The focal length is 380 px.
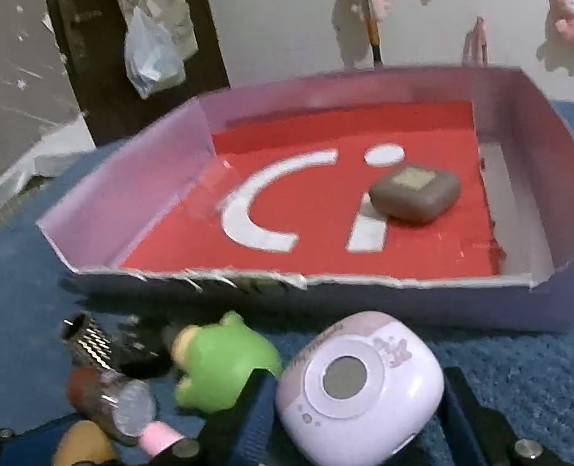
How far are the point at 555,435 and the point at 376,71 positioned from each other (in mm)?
296

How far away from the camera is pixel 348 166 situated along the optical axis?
0.30 meters

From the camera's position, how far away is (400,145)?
302 mm

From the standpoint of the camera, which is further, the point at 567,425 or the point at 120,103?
the point at 120,103

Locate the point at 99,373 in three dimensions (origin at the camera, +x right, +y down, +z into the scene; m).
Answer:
(-0.096, 0.064, 0.161)

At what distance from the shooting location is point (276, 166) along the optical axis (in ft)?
1.09

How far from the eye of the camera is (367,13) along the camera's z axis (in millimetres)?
1133

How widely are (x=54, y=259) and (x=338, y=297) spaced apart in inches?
12.59

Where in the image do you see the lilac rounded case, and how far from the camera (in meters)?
(359,407), 0.093 meters

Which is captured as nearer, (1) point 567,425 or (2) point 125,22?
(1) point 567,425

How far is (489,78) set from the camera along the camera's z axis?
0.859 ft

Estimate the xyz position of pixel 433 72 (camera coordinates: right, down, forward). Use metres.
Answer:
(0.116, -0.139, 0.280)

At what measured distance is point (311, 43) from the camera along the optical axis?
1.39 m

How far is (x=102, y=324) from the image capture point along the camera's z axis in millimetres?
227

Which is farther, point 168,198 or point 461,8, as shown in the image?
point 461,8

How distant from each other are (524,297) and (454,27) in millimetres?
1381

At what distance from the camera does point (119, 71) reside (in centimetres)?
103.2

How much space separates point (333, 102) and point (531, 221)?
0.674 ft
